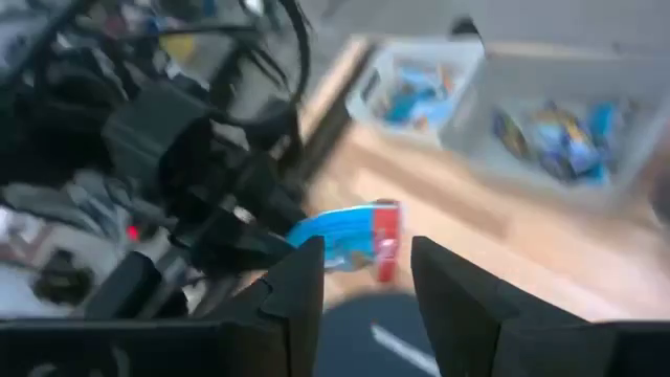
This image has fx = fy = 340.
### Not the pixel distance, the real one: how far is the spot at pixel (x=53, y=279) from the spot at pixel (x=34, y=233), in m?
0.888 meters

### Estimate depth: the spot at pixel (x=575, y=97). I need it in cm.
39.9 centimeters

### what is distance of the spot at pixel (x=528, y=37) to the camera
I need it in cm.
155.5 centimeters

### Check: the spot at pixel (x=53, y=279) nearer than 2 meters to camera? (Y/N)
N

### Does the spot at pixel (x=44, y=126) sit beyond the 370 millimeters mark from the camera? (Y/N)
N

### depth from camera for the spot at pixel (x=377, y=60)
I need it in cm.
58.3 centimeters

